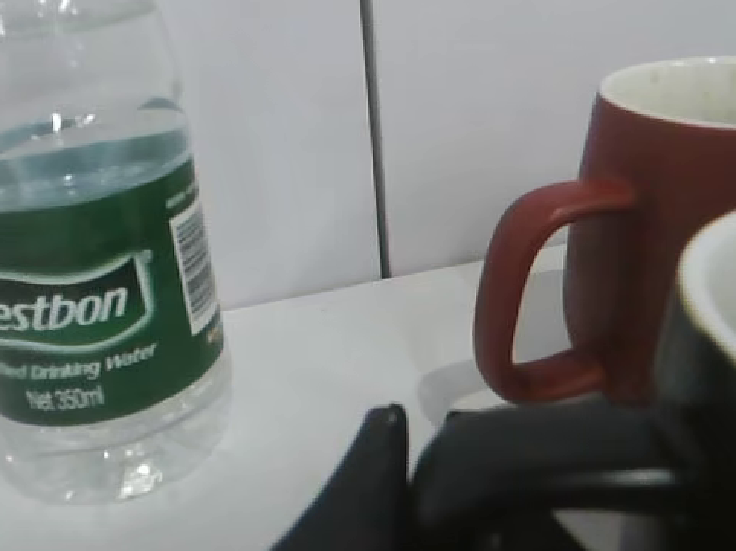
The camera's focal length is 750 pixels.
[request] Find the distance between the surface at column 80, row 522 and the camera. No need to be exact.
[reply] roughly 18 cm
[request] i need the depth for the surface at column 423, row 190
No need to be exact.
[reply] roughly 27 cm
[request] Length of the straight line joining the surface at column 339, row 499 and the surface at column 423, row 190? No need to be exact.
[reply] roughly 20 cm
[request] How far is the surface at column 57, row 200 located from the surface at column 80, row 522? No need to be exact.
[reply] roughly 8 cm
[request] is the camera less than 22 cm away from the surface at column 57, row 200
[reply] yes
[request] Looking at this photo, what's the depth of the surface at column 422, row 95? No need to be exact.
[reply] roughly 26 cm
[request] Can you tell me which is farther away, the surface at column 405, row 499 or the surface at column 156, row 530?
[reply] the surface at column 156, row 530
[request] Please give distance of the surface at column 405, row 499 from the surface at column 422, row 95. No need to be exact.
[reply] roughly 19 cm
